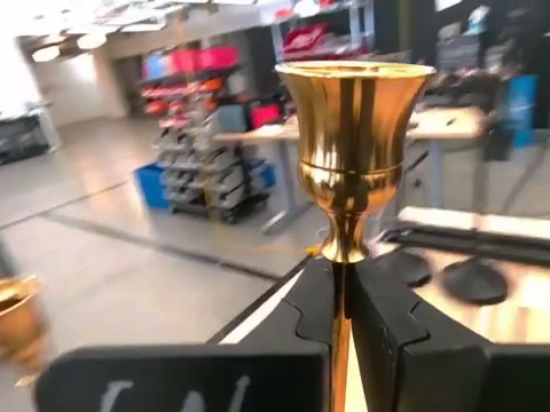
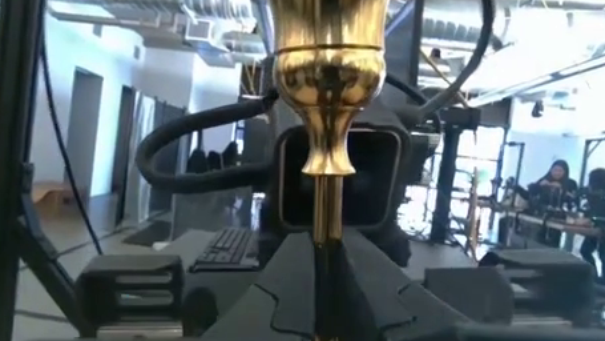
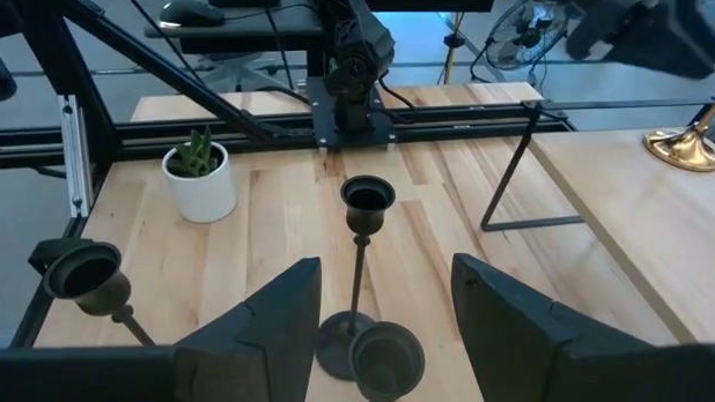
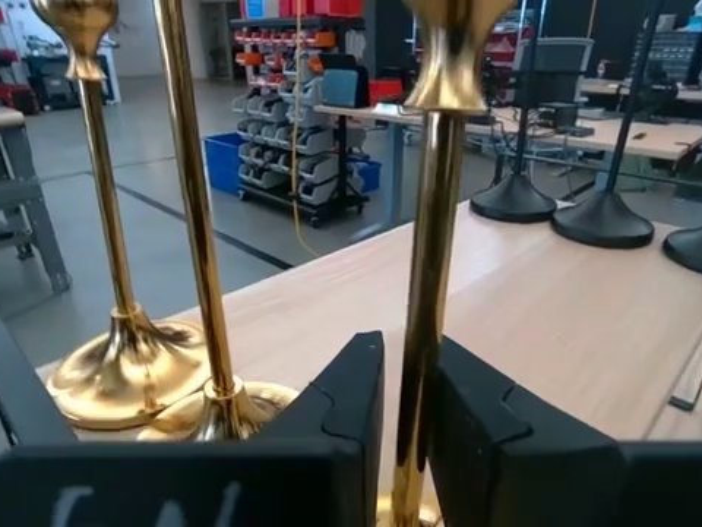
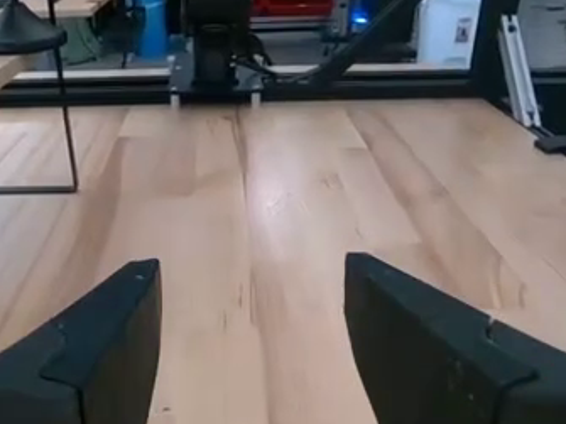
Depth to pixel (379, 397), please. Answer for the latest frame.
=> ~0.09 meters.
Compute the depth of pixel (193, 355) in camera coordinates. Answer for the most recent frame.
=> ~0.31 meters.
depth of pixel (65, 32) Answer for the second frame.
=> ~4.89 meters.
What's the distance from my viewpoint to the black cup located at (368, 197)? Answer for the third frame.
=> ~0.24 meters.
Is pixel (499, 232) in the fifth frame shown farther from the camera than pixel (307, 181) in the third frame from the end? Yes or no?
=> No.
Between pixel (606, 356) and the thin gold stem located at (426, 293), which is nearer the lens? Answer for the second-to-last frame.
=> The thin gold stem located at (426, 293).
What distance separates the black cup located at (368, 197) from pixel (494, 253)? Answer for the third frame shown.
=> ~0.28 meters.
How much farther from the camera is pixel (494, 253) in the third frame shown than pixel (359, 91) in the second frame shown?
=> 0.36 meters.
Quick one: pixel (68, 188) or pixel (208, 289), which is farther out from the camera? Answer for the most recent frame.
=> Pixel (68, 188).
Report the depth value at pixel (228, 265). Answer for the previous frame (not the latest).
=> ~2.52 meters.
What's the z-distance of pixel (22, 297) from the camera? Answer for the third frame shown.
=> ~0.38 meters.
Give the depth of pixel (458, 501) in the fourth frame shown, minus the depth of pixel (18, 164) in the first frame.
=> -5.89 meters.
